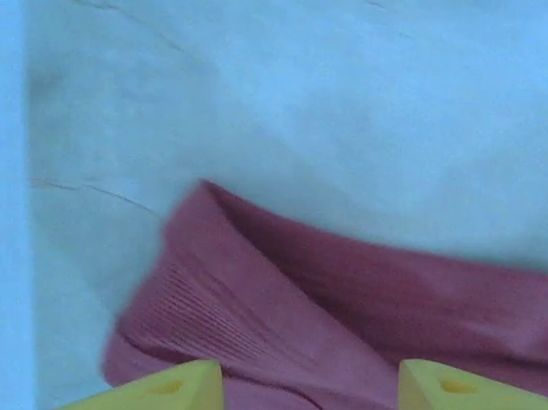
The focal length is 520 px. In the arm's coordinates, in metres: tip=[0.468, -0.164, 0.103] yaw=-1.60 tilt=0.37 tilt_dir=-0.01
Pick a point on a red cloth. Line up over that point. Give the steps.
Red cloth: at (309, 314)
Going straight down, the gripper lands at: (311, 278)
Offset right in the image ≈ 0.000 m
Offset up in the image ≈ -0.008 m
Image right, in the arm's axes = (cos(yaw), sin(yaw)) = (cos(-1.60), sin(-1.60)) = (-0.029, -1.000)
Image up, in the arm's axes = (-sin(yaw), cos(yaw)) = (1.000, -0.029)
Move = offset right × image right + offset up × image up = 0.000 × (-0.029, -1.000) + (-0.008) × (1.000, -0.029) = (-0.008, 0.000) m
Goal = tip + move = (0.468, -0.164) + (-0.008, 0.000) = (0.460, -0.164) m
Distance to move = √((-0.008)² + 0.000²) = 0.008 m
Already lined up (within 0.02 m)? 0.008 < 0.02, so yes
